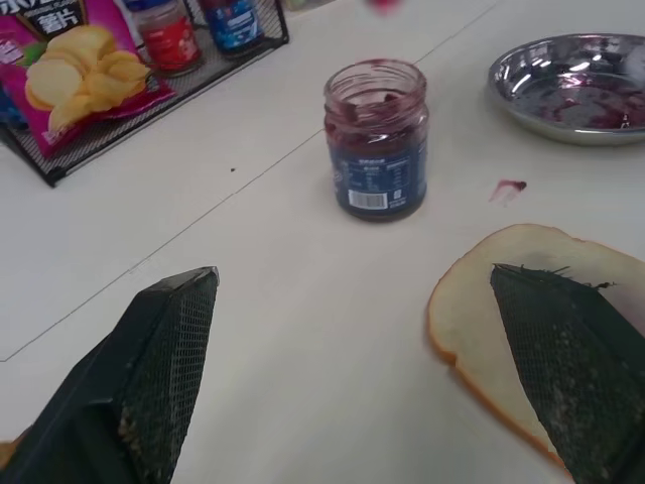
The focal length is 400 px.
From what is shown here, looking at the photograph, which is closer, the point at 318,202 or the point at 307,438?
the point at 307,438

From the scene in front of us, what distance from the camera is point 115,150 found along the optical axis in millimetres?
361

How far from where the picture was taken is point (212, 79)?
41.8cm

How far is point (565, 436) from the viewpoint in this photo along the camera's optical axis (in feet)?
0.24

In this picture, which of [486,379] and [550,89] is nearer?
[486,379]

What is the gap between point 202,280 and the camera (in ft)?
0.29

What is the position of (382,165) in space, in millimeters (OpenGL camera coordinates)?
(32, 41, -212)

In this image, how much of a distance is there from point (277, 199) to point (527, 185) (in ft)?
0.53

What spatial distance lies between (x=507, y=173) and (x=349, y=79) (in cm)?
12.2

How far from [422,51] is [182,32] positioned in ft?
0.83

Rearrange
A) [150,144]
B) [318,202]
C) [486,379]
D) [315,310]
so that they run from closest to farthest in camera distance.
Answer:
[486,379], [315,310], [318,202], [150,144]

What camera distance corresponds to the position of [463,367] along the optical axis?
16.8 centimetres

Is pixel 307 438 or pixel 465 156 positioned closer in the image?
pixel 307 438

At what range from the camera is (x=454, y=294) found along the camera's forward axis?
192mm

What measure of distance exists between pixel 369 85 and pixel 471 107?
5.58 inches

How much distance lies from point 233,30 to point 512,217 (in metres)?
0.35

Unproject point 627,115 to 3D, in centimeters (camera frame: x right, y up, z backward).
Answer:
(21.0, 8.8, -27.2)

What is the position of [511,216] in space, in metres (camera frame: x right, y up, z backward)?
(0.111, 0.016, -0.233)

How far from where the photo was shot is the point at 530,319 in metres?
0.08

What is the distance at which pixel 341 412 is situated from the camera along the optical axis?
0.571 ft

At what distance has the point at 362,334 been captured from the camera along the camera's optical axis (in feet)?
0.65

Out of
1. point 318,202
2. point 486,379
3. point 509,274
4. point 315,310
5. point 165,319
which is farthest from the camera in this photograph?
point 318,202

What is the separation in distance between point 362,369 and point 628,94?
282 millimetres
